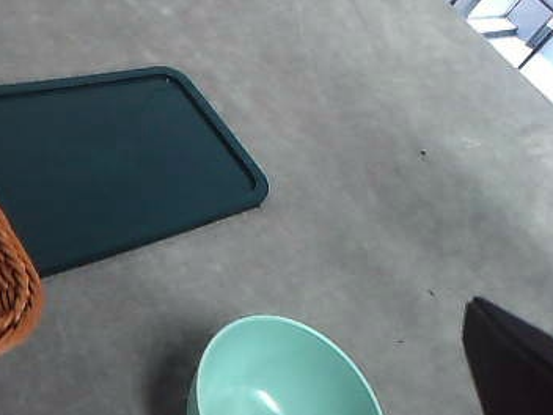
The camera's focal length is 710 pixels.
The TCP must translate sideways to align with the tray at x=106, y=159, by 7.6cm left.
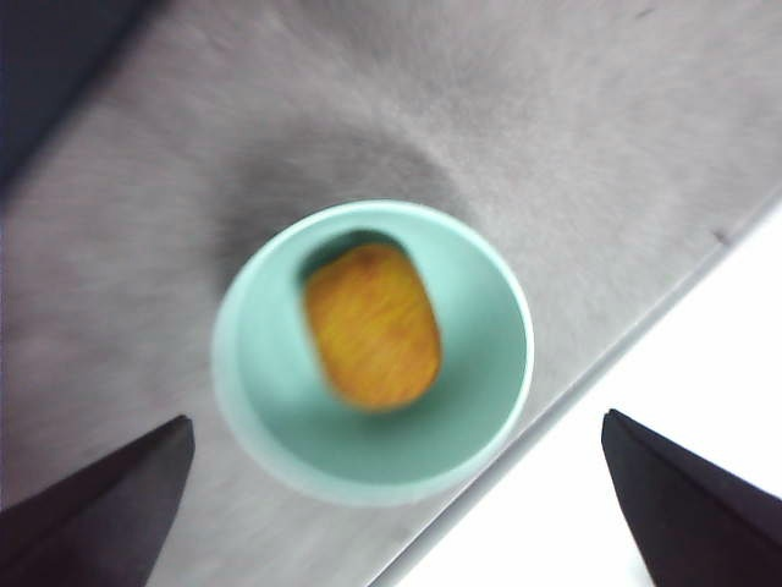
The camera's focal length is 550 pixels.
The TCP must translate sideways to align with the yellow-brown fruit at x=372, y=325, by 1.2cm left.
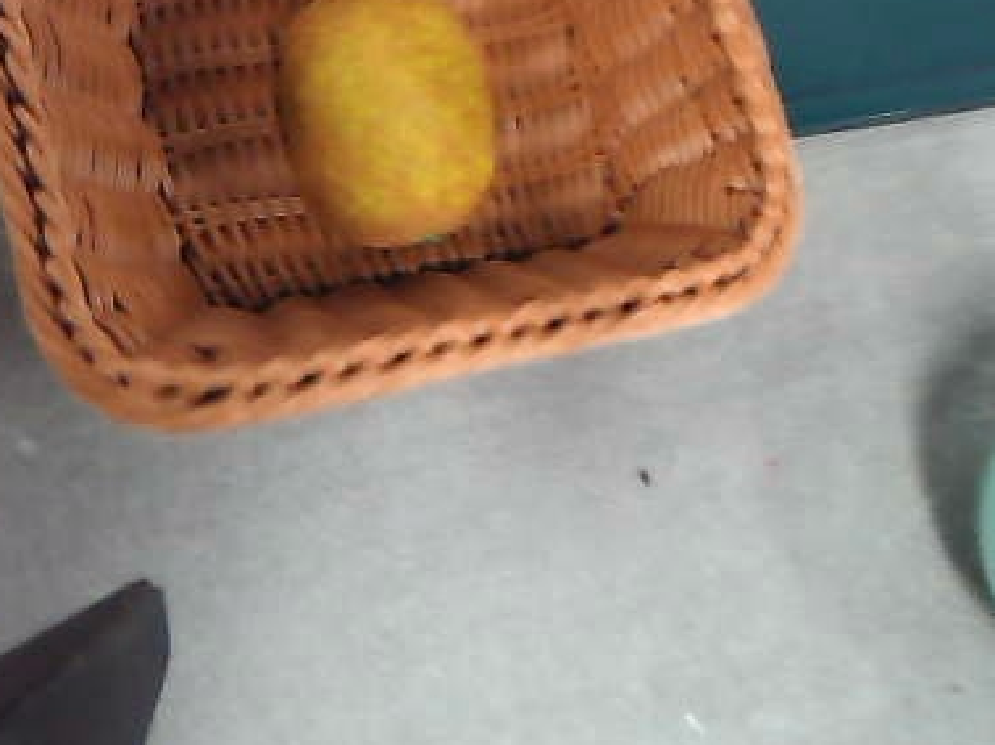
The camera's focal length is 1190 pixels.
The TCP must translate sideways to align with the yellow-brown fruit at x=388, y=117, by 5.9cm left.
